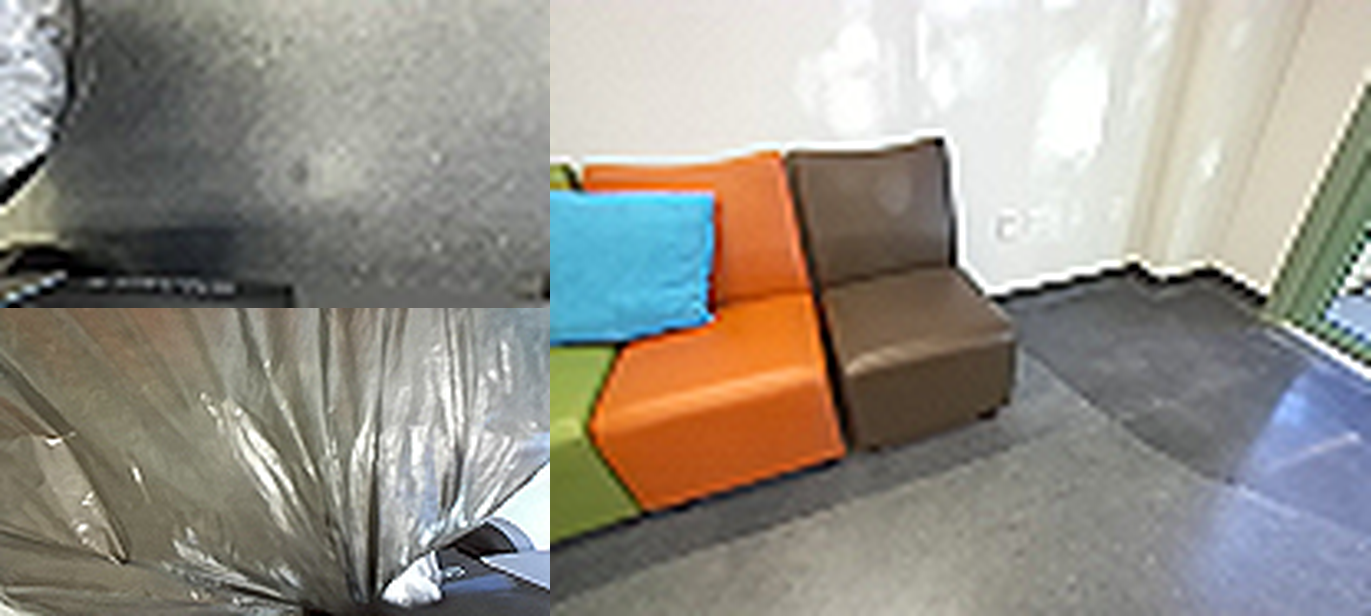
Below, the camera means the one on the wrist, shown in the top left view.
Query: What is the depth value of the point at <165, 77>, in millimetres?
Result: 666 mm.
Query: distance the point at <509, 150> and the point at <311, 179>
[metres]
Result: 0.170 m.
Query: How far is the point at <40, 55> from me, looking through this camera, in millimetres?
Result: 446 mm.
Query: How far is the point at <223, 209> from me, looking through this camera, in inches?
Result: 25.6 in.
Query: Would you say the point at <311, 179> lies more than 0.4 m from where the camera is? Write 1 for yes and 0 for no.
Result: 1
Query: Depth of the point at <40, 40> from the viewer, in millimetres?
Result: 445 mm.
